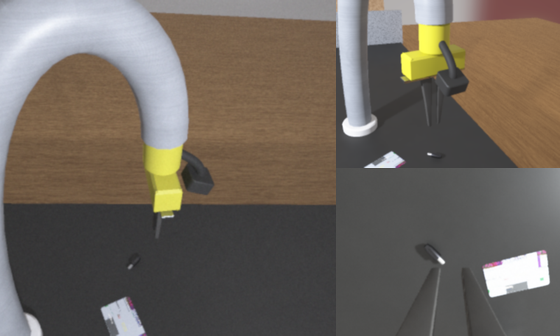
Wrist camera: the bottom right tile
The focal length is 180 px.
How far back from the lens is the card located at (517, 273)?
about 25.6 cm
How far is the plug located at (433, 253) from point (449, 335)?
about 15.3 cm
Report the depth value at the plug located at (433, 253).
about 23.8 cm
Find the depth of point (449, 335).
about 30.2 cm
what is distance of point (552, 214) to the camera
about 22.6 cm
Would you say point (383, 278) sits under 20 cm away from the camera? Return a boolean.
false
